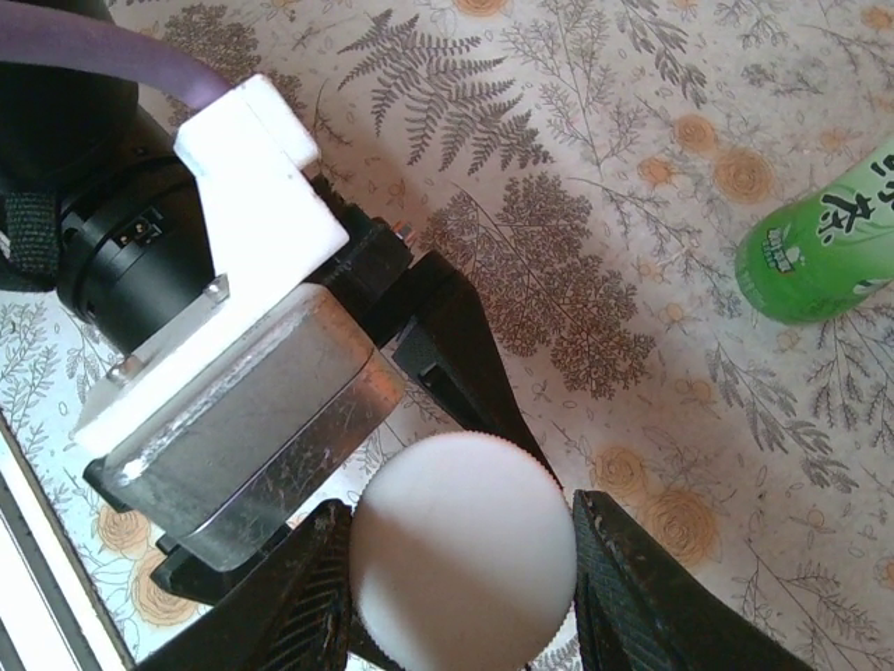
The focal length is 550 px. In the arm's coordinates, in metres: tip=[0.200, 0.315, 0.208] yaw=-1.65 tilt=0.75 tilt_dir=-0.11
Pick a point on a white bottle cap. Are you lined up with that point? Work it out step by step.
White bottle cap: pixel (461, 552)
Going straight down, the gripper lands at: (460, 522)
Offset right in the picture ~ 0.000 m
Offset up in the picture ~ -0.004 m
Picture right, in the arm's axes = (cos(yaw), sin(yaw)) = (cos(-1.65), sin(-1.65)) = (-0.079, -0.997)
Picture up, in the arm's axes = (-sin(yaw), cos(yaw)) = (0.997, -0.079)
Move = offset right * picture right + offset up * picture up = 0.000 * (-0.079, -0.997) + (-0.004) * (0.997, -0.079) = (-0.004, 0.000) m
Target = tip + move = (0.200, 0.315) + (-0.004, 0.000) = (0.196, 0.315) m
Length of the move = sqrt((-0.004)**2 + 0.000**2) = 0.004 m
Lined up (within 0.02 m)? 0.004 < 0.02, so yes
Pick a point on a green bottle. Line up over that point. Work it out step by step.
Green bottle: pixel (817, 238)
Going straight down, the gripper lands at: (460, 522)
Offset right in the picture ~ 0.174 m
Offset up in the picture ~ 0.117 m
Picture right, in the arm's axes = (cos(yaw), sin(yaw)) = (cos(-1.65), sin(-1.65)) = (-0.079, -0.997)
Picture up, in the arm's axes = (-sin(yaw), cos(yaw)) = (0.997, -0.079)
Move = offset right * picture right + offset up * picture up = 0.174 * (-0.079, -0.997) + 0.117 * (0.997, -0.079) = (0.103, -0.183) m
Target = tip + move = (0.200, 0.315) + (0.103, -0.183) = (0.303, 0.132) m
Length of the move = sqrt(0.103**2 + (-0.183)**2) = 0.210 m
Lined up before moving (within 0.02 m)? 0.210 >= 0.02, so no
